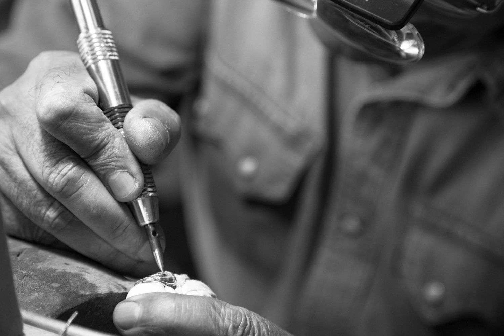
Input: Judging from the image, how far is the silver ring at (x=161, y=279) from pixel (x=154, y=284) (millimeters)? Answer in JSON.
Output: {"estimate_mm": 7}
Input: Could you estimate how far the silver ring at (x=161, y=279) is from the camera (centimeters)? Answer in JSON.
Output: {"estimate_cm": 32.1}
